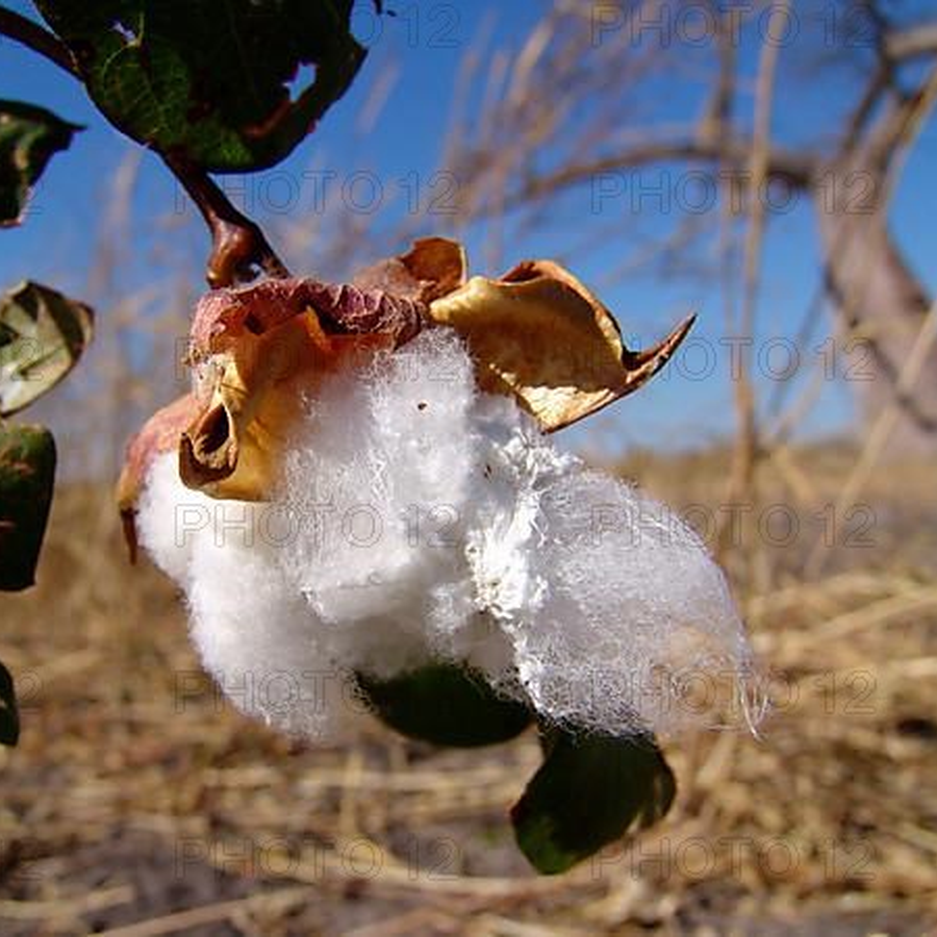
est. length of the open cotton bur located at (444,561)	3 inches
